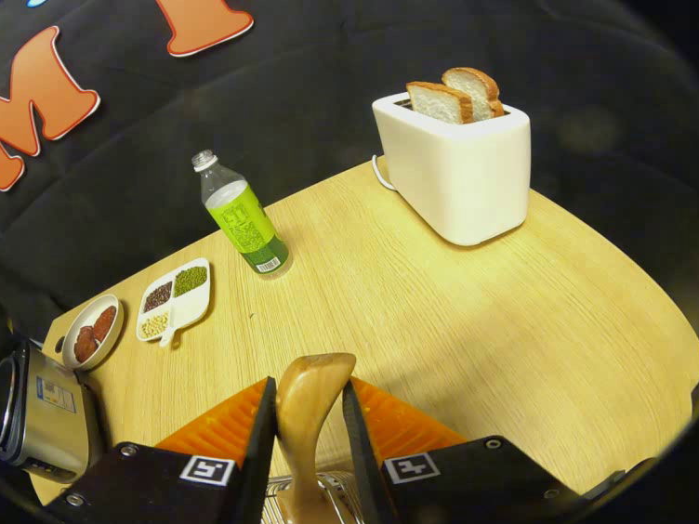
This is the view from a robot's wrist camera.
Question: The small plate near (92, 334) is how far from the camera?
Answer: 42.5 cm

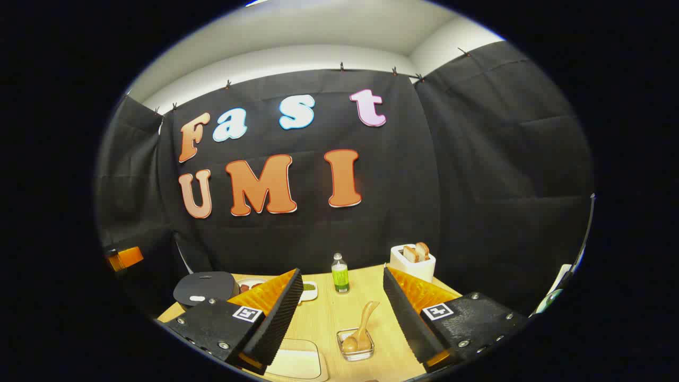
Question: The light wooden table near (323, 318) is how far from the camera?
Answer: 43.6 cm

